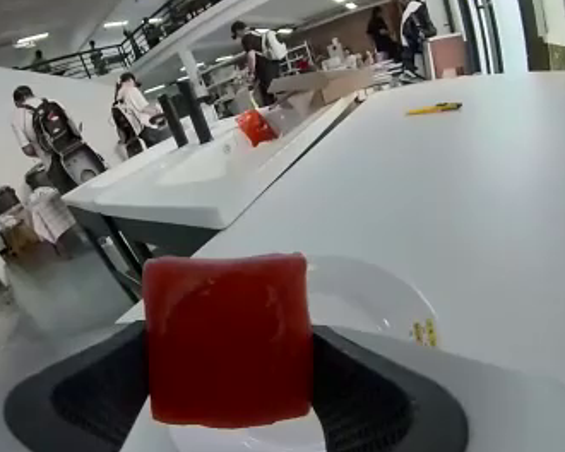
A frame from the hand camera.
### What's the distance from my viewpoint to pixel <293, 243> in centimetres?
23.6 cm

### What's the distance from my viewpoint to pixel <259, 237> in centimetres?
25.6 cm

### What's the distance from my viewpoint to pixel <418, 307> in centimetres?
14.7 cm

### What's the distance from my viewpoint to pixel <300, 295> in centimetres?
8.6 cm

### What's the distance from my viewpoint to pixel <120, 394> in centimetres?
6.4 cm

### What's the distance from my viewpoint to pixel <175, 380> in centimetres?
7.8 cm

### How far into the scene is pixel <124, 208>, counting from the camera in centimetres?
40.5 cm

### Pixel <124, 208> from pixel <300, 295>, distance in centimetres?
43.2 cm

